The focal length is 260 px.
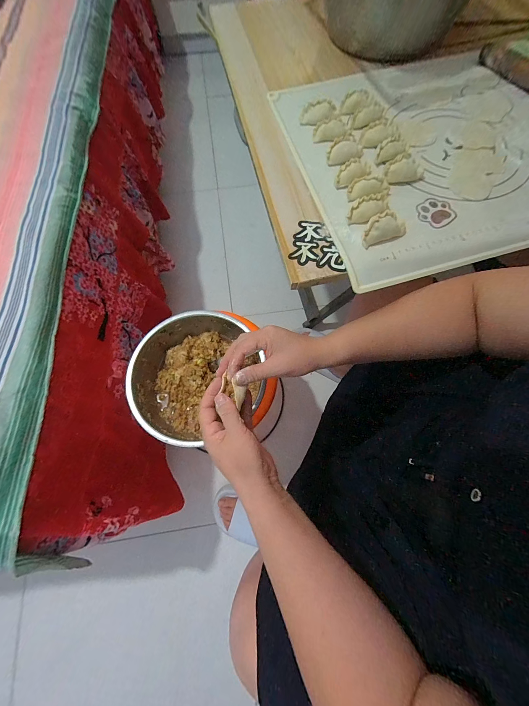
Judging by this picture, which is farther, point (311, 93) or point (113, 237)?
point (113, 237)

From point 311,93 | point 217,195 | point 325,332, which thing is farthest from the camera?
point 217,195

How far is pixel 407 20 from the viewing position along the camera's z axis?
42.3 cm

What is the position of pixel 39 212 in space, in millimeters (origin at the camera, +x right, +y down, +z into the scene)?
(-369, -231, 431)

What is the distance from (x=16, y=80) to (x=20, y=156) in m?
0.227

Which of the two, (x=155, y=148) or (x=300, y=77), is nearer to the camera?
(x=300, y=77)

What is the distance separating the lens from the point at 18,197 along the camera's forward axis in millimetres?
435

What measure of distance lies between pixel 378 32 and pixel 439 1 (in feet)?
0.392

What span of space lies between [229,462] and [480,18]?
868 millimetres

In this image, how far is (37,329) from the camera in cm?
37.7

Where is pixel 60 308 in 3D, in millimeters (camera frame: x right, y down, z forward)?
(-327, -71, 421)

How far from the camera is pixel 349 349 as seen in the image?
1.033 feet

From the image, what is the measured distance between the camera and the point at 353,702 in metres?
0.197

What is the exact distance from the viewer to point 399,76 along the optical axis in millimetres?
447

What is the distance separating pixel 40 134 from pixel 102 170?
0.114m

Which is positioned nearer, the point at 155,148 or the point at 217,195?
the point at 155,148

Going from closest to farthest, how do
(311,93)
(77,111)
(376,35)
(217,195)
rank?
(311,93), (376,35), (77,111), (217,195)

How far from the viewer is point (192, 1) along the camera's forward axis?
128.7 centimetres

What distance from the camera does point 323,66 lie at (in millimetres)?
500

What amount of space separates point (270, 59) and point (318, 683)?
865 millimetres

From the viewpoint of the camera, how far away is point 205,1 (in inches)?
51.15

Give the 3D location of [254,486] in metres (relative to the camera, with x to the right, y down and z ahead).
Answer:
(-0.010, 0.134, 0.265)

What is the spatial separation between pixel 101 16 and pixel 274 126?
776 millimetres
